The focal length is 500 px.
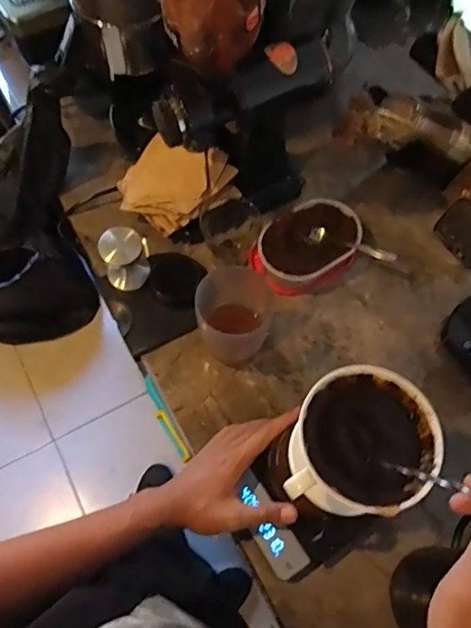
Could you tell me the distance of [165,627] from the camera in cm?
38.0

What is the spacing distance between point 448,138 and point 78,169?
1.731 feet

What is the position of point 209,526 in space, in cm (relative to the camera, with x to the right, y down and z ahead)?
(-2.6, 21.5, 50.9)

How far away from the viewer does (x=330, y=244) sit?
2.285 ft

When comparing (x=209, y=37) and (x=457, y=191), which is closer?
(x=209, y=37)

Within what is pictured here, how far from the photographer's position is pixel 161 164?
0.699 metres

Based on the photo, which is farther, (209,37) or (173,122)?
(173,122)

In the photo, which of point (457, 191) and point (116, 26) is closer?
point (116, 26)

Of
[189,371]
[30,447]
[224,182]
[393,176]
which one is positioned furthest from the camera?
[30,447]

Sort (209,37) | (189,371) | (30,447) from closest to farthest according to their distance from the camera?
(209,37) → (189,371) → (30,447)

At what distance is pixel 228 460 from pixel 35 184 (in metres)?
0.472

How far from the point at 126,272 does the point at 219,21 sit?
0.313 m

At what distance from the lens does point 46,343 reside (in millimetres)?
1708

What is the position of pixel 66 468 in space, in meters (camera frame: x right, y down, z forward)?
(-0.506, 0.462, 1.507)

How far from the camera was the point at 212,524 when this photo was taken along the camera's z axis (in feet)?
1.671

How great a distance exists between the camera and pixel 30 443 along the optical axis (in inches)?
59.00

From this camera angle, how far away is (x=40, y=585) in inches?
16.11

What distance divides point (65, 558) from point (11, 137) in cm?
53.7

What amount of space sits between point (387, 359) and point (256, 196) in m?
0.296

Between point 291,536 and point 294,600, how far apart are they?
62 millimetres

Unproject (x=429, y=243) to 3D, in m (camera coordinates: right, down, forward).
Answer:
(0.284, -0.103, 0.735)

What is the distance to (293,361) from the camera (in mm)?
654

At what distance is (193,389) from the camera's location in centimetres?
62.2
